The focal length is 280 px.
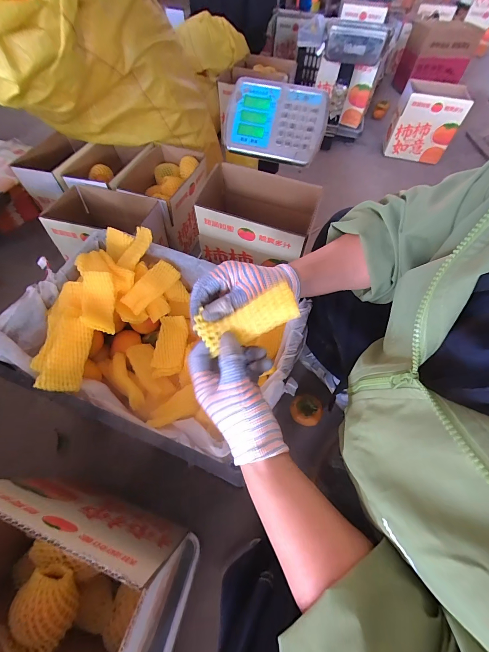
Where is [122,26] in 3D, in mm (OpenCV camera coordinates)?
(-263, -647, 582)

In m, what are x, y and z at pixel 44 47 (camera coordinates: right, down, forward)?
(-0.364, -0.504, 0.489)

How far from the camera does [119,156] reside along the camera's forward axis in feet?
3.14

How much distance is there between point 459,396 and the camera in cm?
18.4

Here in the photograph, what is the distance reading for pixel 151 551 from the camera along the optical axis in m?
0.36

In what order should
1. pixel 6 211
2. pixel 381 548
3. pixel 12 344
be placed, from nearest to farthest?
1. pixel 381 548
2. pixel 12 344
3. pixel 6 211

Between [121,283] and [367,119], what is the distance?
1875 millimetres

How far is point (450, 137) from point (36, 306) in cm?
182.8

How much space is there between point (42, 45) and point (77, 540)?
784 millimetres

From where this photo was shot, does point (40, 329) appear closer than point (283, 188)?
Yes

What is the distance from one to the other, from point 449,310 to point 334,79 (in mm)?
1645

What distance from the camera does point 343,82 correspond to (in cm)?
120.4

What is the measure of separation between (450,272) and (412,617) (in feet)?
0.74

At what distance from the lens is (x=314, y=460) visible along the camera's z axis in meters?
0.68

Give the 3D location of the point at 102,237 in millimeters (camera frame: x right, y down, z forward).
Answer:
(-307, -191, 592)

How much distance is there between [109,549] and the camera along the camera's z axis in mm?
321

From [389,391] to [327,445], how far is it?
1.724ft

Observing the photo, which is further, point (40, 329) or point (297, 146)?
point (297, 146)

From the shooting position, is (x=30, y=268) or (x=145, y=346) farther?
(x=30, y=268)

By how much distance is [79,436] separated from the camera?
0.66 metres

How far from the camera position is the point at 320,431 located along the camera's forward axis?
711 millimetres

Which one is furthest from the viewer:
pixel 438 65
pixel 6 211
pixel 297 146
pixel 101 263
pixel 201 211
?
pixel 438 65

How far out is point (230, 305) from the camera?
1.015 feet
